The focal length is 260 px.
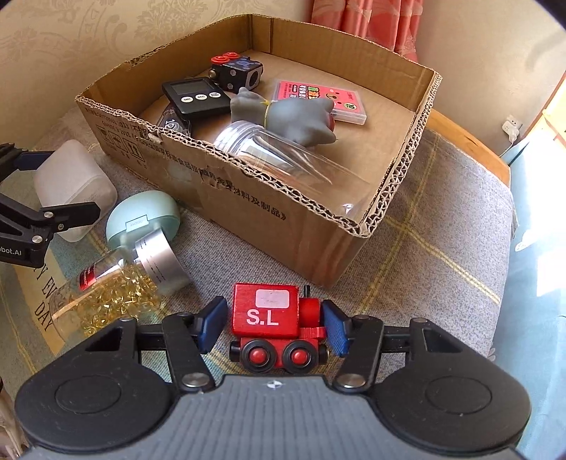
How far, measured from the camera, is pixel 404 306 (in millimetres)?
165

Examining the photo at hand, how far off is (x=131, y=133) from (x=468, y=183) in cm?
31.3

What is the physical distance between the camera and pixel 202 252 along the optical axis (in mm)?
180

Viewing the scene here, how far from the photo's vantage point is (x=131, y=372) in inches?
2.13

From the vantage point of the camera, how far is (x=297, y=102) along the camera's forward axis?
166 mm

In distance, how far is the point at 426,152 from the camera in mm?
234

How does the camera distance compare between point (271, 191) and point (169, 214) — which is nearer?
point (271, 191)

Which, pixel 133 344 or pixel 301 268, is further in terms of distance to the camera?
pixel 301 268

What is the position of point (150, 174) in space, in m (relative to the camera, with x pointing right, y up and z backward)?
(-0.094, 0.052, -0.182)

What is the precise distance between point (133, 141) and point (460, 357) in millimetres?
204

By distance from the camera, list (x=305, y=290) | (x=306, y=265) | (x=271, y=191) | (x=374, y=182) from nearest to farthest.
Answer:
(x=271, y=191) → (x=306, y=265) → (x=305, y=290) → (x=374, y=182)

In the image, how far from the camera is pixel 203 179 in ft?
0.45

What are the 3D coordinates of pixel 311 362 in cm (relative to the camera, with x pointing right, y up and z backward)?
(1.8, -5.5, -11.1)

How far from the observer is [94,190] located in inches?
6.29

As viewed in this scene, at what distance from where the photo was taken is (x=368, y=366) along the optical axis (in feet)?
0.20

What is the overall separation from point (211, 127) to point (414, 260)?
201mm

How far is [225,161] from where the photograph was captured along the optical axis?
0.359ft

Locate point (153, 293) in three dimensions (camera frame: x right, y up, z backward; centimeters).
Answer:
(-6.8, -2.9, -13.8)

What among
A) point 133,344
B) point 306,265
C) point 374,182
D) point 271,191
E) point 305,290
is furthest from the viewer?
point 374,182

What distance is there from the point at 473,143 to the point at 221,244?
13.19 inches

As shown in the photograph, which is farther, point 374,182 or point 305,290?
point 374,182

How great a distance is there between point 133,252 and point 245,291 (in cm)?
6.8

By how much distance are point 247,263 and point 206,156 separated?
0.08 m
